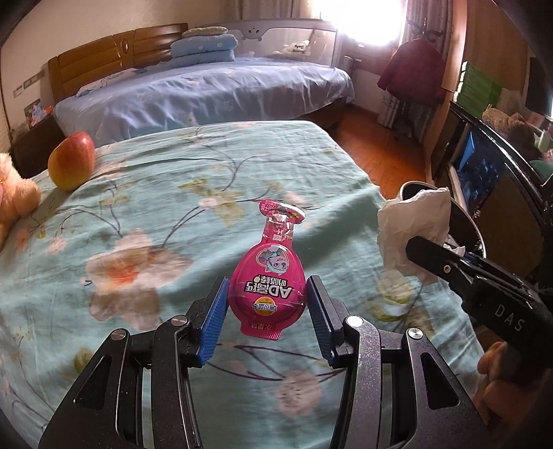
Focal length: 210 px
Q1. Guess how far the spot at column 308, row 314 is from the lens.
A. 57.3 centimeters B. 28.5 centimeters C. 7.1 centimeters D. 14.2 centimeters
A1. D

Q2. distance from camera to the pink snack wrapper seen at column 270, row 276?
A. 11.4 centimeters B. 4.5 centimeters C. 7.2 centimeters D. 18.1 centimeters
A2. A

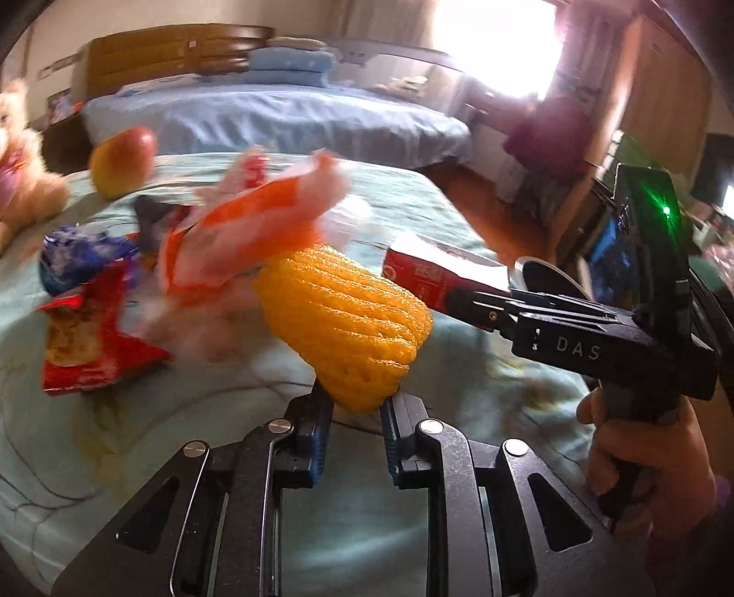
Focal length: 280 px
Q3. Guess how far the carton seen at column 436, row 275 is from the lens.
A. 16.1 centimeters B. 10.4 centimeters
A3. A

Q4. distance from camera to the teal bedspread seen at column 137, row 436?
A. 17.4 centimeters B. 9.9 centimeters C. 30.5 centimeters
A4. B

